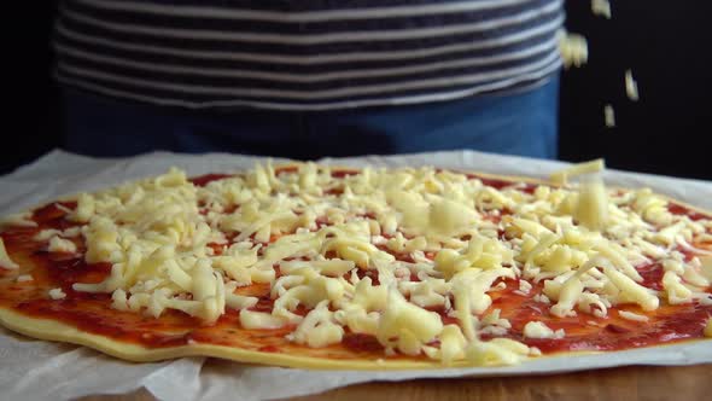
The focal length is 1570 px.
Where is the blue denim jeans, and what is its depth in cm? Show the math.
Location: (320, 131)
Opposite edges: (66, 131), (555, 123)
Apparent size = √((555 − 66)² + (131 − 123)²) = 489 px
Actual size ≈ 34.0 cm
Depth = focal length × actual size / apparent size = 1570 × 34.0 / 489 = 109.2 cm
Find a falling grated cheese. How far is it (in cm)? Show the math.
Location: (577, 170)
Opposite edges: (549, 179), (605, 163)
Apparent size = √((605 − 549)² + (179 − 163)²) = 58 px
Actual size ≈ 3.7 cm
Depth = focal length × actual size / apparent size = 1570 × 3.7 / 58 = 100.2 cm
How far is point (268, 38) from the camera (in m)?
1.03
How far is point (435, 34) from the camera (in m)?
1.04
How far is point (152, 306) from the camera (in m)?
0.78
